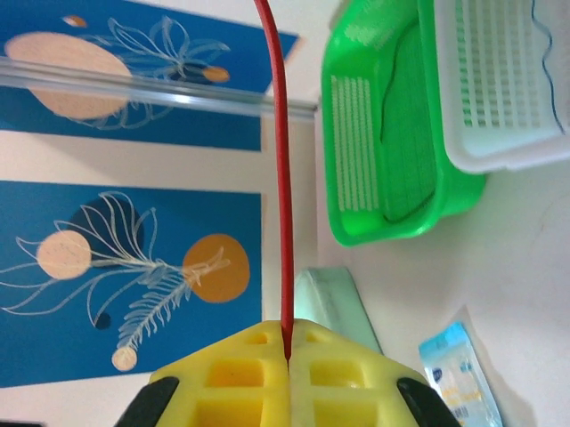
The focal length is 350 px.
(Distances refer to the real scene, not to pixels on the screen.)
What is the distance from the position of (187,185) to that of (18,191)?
0.35 meters

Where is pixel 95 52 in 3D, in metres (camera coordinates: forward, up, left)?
(0.708, 0.328, 0.383)

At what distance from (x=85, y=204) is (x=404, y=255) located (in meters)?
0.67

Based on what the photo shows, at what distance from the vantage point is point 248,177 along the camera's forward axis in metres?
0.89

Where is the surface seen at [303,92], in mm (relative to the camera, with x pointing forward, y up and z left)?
(888, 309, -51)

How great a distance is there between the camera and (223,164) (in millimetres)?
877

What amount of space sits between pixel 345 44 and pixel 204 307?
2.055 ft

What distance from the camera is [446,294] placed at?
463 mm

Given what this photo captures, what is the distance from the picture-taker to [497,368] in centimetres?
38.8

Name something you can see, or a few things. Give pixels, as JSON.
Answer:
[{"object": "red cable", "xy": [283, 160]}]

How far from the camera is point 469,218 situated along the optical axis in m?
0.43

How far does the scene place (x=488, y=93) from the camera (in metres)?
0.33

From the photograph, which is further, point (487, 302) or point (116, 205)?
point (116, 205)

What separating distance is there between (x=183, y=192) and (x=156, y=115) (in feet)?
0.65

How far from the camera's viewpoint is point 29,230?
72.8 centimetres

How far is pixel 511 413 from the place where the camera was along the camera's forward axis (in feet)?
1.22

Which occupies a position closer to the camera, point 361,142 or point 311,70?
point 361,142
